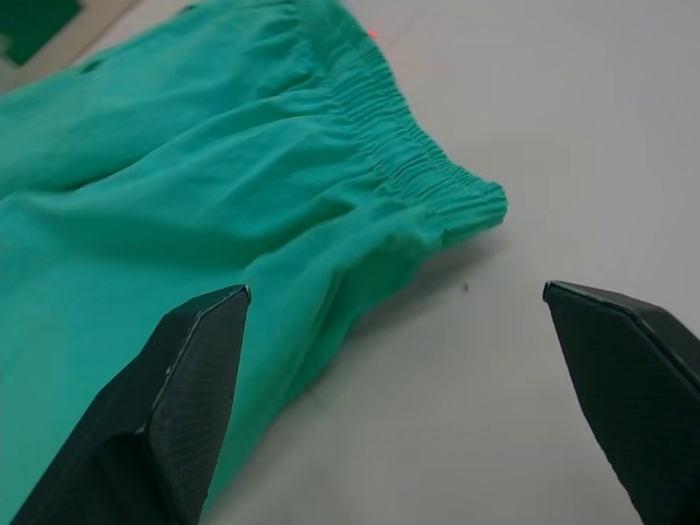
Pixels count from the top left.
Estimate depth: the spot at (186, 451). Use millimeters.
65 mm
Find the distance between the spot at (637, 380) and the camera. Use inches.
2.7 in
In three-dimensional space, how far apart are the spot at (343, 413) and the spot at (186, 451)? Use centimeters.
9.6 cm
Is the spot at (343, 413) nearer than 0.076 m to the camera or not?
no
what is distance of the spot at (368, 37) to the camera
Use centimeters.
19.5 cm
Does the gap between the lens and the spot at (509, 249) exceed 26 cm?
no
